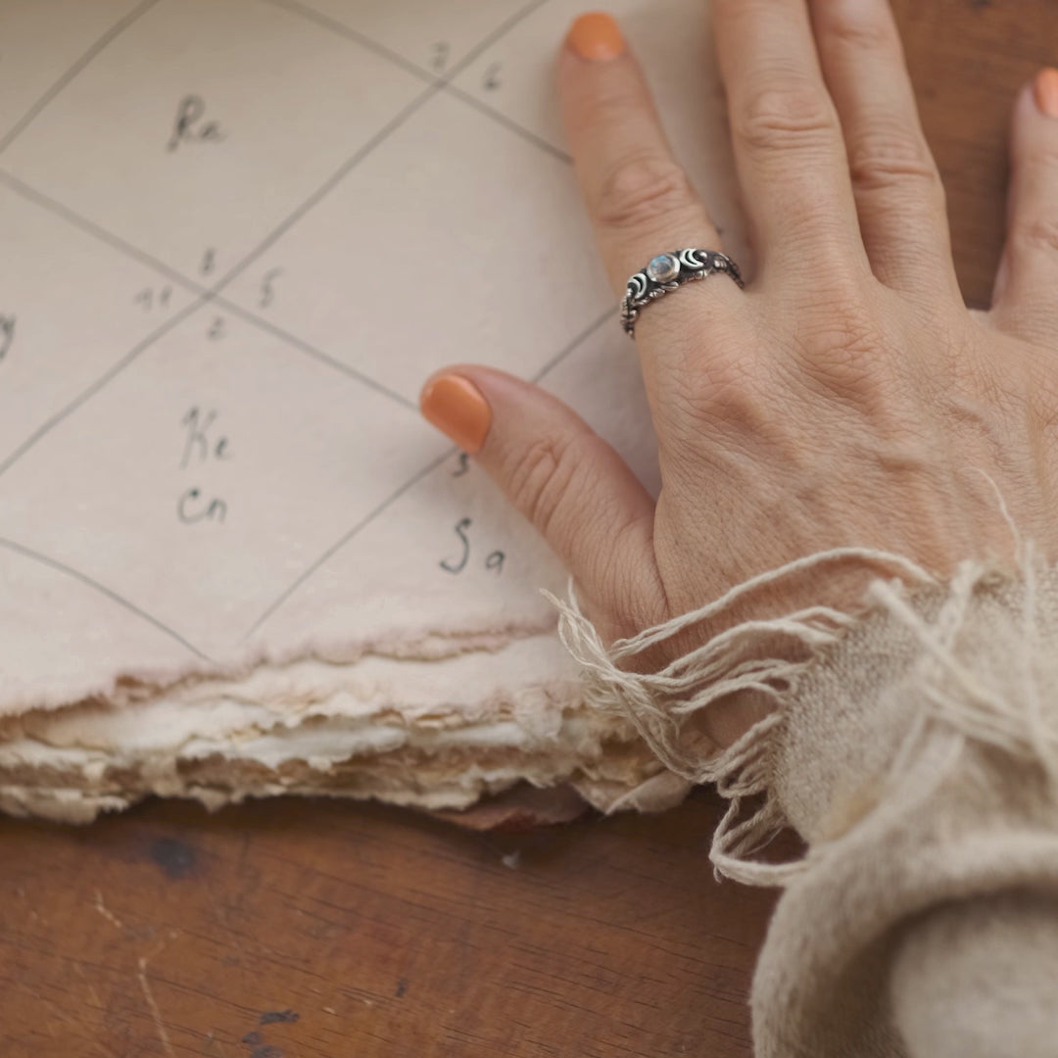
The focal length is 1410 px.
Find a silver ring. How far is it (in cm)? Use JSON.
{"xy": [671, 279], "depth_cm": 24.5}
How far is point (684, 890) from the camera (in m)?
0.26
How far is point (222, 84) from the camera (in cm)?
28.0
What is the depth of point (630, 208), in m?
0.26
